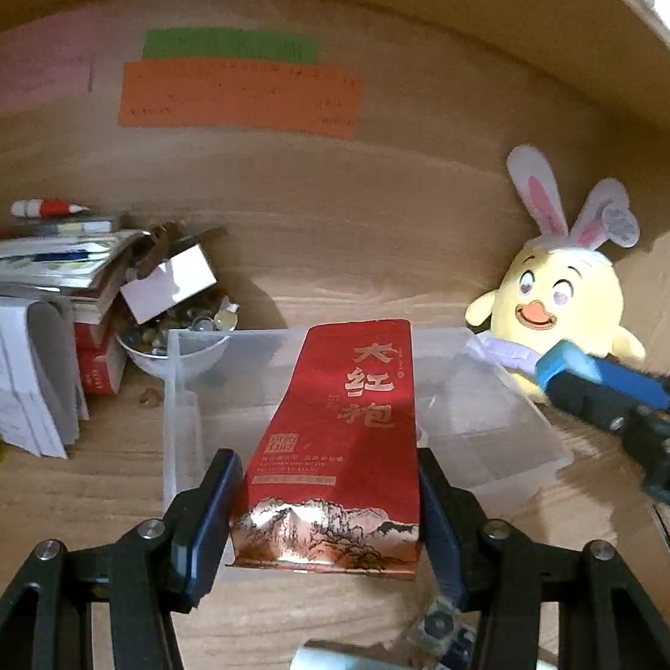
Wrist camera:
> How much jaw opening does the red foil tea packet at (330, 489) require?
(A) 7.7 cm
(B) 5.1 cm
B
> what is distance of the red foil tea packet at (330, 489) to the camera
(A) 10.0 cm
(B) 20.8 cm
A
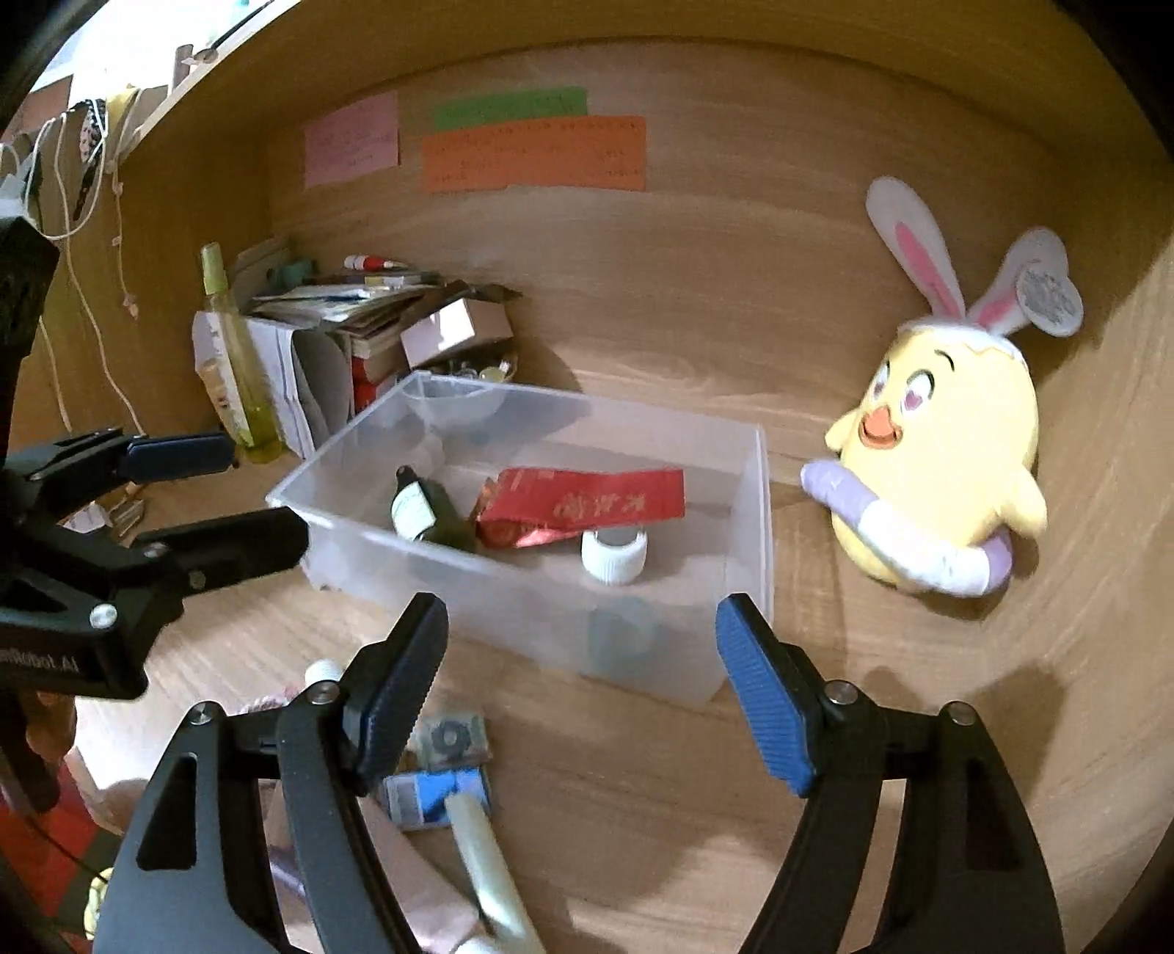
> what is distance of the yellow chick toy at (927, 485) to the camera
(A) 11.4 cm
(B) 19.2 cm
B
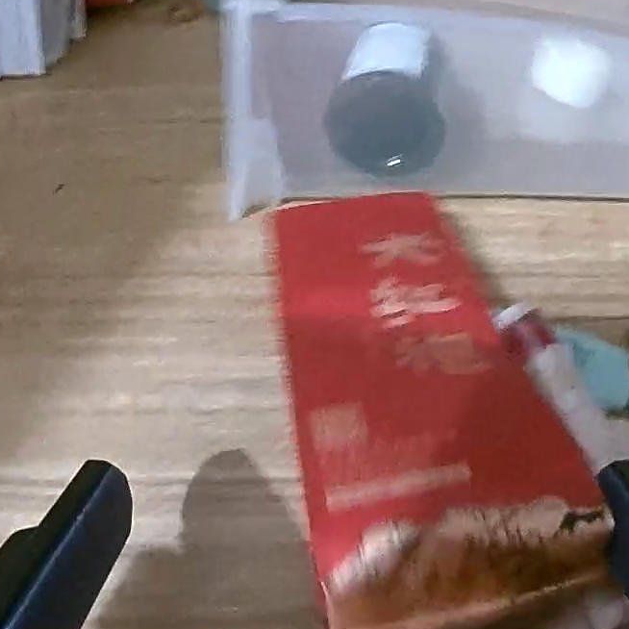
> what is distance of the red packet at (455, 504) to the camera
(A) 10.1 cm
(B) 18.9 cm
A
